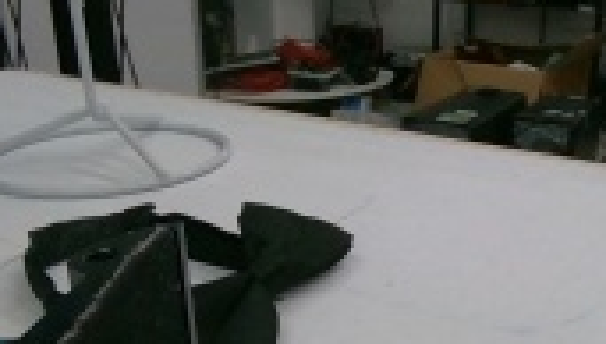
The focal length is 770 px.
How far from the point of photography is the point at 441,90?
276.3cm

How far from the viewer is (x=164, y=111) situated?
0.579 meters

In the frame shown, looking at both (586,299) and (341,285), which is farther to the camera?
(341,285)

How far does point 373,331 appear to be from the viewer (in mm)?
264

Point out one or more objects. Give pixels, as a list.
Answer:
- black bow tie (288,250)

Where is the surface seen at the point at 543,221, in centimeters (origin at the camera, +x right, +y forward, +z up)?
(11.4, 35.0, -2.3)

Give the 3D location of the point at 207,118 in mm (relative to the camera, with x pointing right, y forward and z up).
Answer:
(-64, 560, 36)

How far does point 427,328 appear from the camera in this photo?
26.3 centimetres

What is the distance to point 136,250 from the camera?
88mm

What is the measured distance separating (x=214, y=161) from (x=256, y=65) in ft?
8.692

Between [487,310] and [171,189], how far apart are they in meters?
0.198

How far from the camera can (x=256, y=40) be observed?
10.400 feet

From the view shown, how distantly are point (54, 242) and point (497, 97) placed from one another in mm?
1676

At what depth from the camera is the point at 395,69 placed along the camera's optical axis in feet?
10.865

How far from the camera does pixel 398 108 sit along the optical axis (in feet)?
10.435

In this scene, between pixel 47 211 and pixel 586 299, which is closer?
pixel 586 299

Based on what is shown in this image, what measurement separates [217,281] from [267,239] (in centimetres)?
3.2
